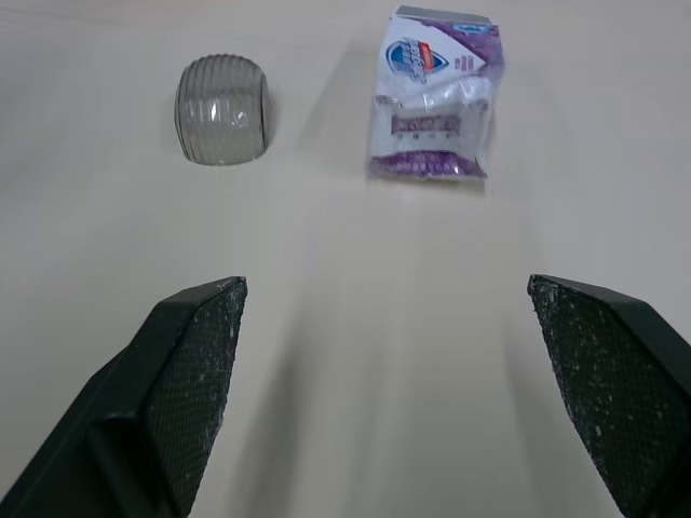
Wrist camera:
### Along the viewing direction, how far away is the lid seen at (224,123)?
Approx. 7.7 inches

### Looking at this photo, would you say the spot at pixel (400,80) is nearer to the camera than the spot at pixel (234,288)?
No

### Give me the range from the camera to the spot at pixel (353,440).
Approx. 5.1 inches

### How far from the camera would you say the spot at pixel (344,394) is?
Approx. 5.5 inches

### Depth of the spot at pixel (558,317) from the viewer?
Approx. 3.6 inches

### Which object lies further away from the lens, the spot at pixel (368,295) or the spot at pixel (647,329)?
The spot at pixel (368,295)

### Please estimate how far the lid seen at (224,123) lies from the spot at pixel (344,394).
Approx. 5.3 inches

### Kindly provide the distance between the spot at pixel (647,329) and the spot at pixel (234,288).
Approx. 3.1 inches

